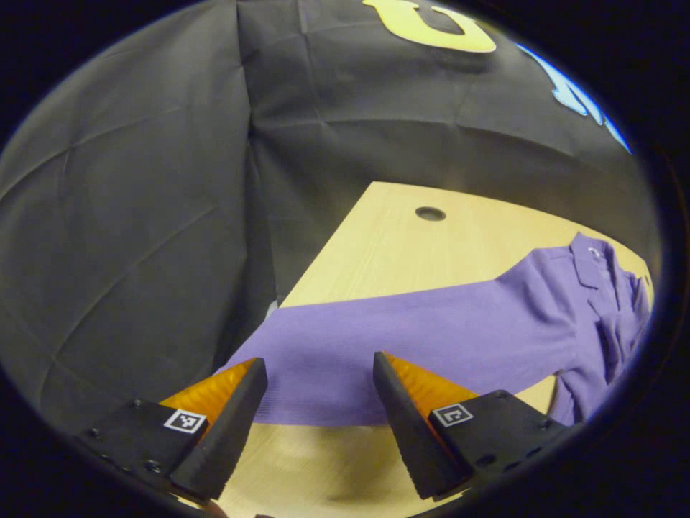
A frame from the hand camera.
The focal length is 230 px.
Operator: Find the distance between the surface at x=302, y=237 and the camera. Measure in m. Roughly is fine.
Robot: Around 0.91 meters.
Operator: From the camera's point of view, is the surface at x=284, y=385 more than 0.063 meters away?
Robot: yes
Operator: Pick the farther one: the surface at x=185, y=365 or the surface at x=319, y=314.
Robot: The surface at x=185, y=365 is the more distant one.
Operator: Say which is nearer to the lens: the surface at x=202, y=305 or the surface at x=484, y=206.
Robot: The surface at x=484, y=206 is closest.
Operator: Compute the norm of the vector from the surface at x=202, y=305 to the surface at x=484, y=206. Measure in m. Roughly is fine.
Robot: Estimated: 0.86 meters.
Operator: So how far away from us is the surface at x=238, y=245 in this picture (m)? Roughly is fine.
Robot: I'd say 0.74 meters.
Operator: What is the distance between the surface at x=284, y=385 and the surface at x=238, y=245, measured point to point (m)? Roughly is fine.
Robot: roughly 0.70 meters
